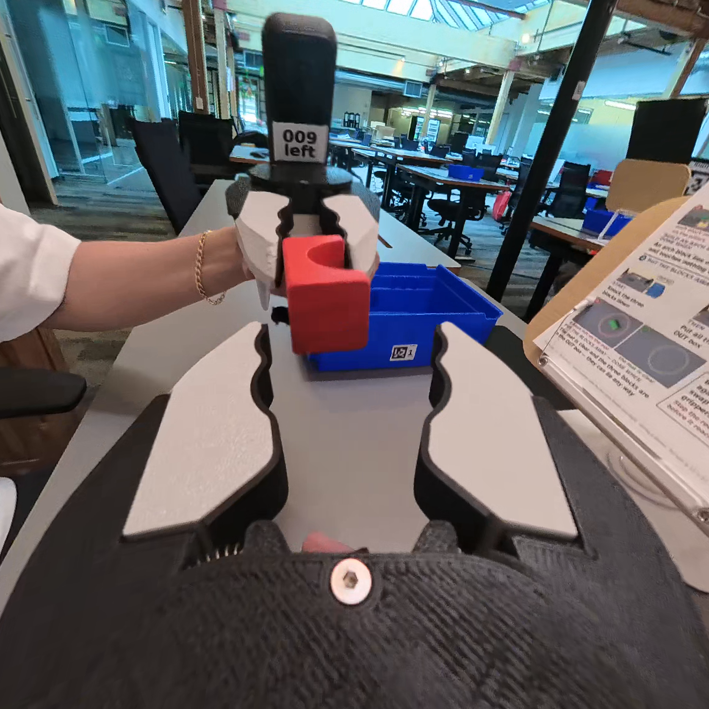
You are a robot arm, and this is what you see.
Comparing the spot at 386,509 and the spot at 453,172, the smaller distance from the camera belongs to the spot at 386,509.
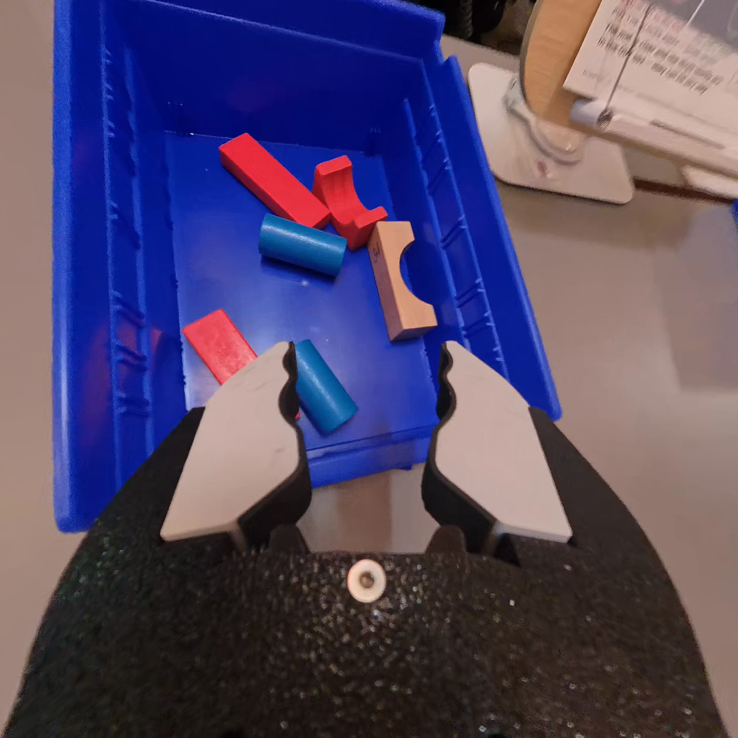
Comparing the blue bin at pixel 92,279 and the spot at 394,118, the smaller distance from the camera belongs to the blue bin at pixel 92,279.
